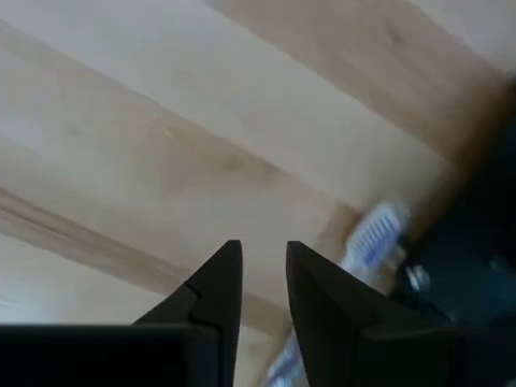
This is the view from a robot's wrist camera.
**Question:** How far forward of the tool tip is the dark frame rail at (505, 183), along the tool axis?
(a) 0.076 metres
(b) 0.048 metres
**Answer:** b

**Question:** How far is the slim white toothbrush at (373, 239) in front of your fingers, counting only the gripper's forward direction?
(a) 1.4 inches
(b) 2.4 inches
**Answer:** b

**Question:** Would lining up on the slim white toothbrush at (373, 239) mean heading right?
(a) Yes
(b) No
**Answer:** a

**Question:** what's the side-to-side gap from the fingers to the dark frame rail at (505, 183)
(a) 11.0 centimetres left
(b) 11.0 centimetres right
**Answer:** b

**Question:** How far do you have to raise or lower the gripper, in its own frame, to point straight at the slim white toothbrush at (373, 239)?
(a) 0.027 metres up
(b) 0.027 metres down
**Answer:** b

